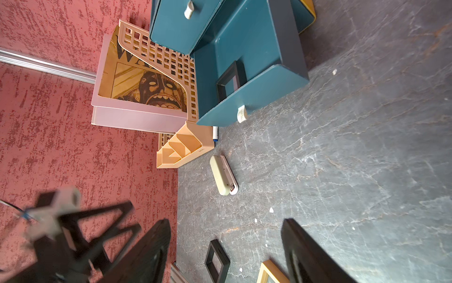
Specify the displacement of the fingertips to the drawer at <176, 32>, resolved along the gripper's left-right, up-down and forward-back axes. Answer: 3.3 in to the left, 4.7 in up, 10.3 in forward
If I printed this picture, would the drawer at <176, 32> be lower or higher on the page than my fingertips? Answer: higher
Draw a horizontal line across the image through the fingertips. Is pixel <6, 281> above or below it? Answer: below
